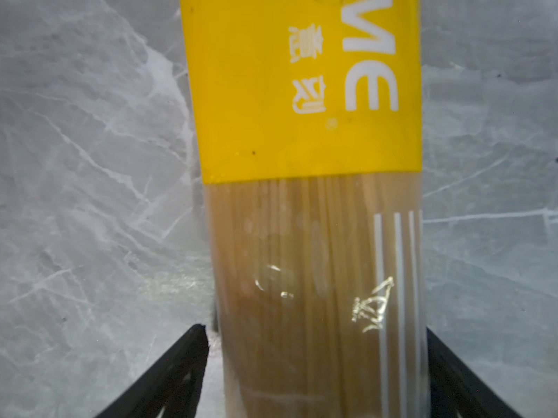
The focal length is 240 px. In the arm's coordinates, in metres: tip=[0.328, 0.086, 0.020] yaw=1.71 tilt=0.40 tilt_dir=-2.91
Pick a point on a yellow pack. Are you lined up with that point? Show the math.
Yellow pack: at (306, 79)
Where the gripper would land: (308, 336)
Error right in the image ≈ 0.000 m
Error up in the image ≈ 0.083 m
Image right, in the arm's axes = (cos(yaw), sin(yaw)) = (cos(1.71), sin(1.71)) = (-0.139, 0.990)
Image up, in the arm's axes = (-sin(yaw), cos(yaw)) = (-0.990, -0.139)
Move = error right * image right + error up * image up = 0.000 * (-0.139, 0.990) + 0.083 * (-0.990, -0.139) = (-0.082, -0.012) m
New position = tip + move = (0.328, 0.086) + (-0.082, -0.012) = (0.246, 0.074) m
Length of the move = sqrt((-0.082)^2 + (-0.012)^2) = 0.083 m
Lined up (within 0.02 m)? 0.083 >= 0.02, so no
